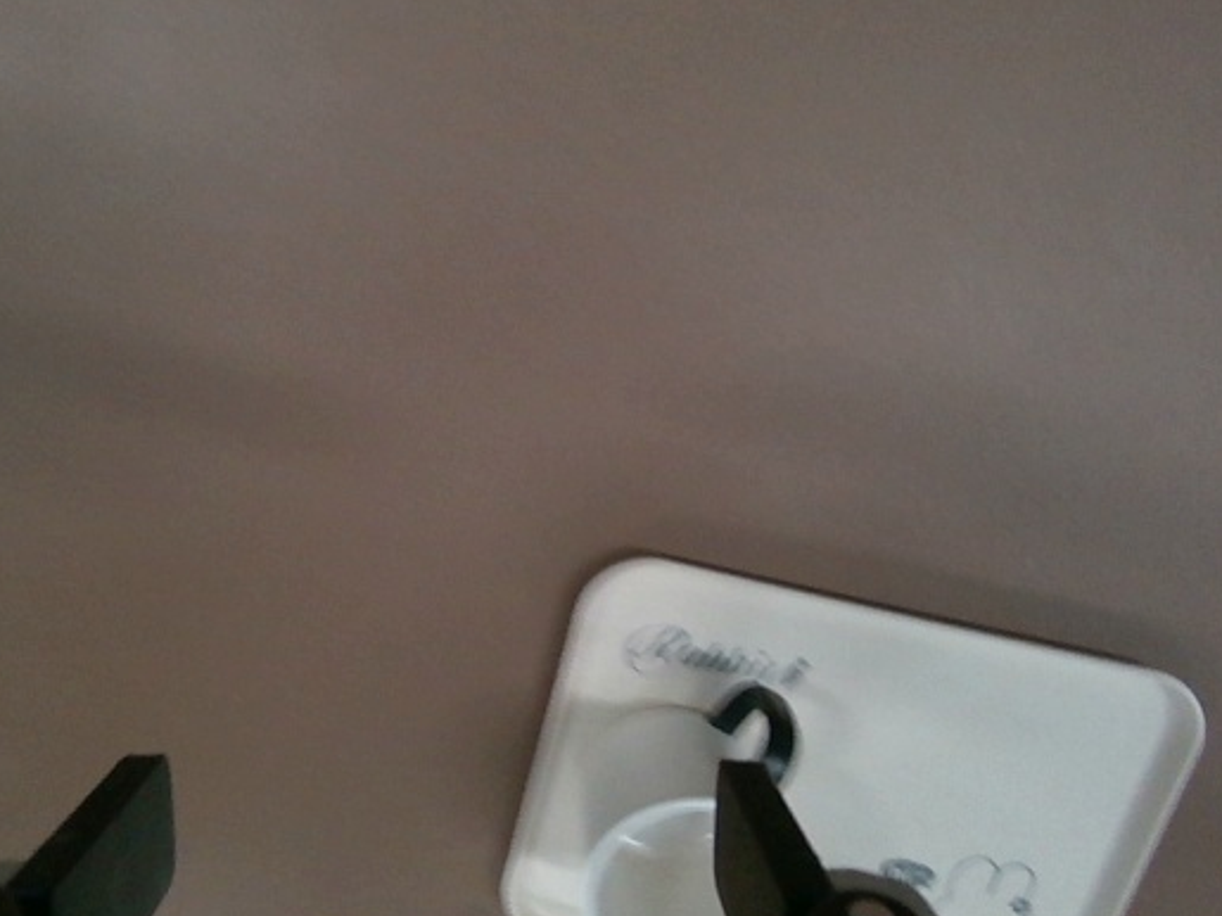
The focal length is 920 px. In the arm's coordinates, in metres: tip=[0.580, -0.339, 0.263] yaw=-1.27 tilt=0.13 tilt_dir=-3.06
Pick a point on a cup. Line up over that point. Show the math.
Cup: pixel (660, 907)
Going straight down, the gripper lands at: (495, 470)
Offset right in the picture ≈ 0.073 m
Offset up in the picture ≈ -0.188 m
Picture right, in the arm's axes = (cos(yaw), sin(yaw)) = (cos(-1.27), sin(-1.27)) = (0.296, -0.955)
Picture up, in the arm's axes = (-sin(yaw), cos(yaw)) = (0.955, 0.296)
Move = offset right × picture right + offset up × picture up = 0.073 × (0.296, -0.955) + (-0.188) × (0.955, 0.296) = (-0.158, -0.125) m
New position = tip + move = (0.580, -0.339) + (-0.158, -0.125) = (0.422, -0.464) m
Length of the move = √((-0.158)² + (-0.125)²) = 0.201 m
Lined up already (within 0.02 m)? 0.201 ≥ 0.02, so no
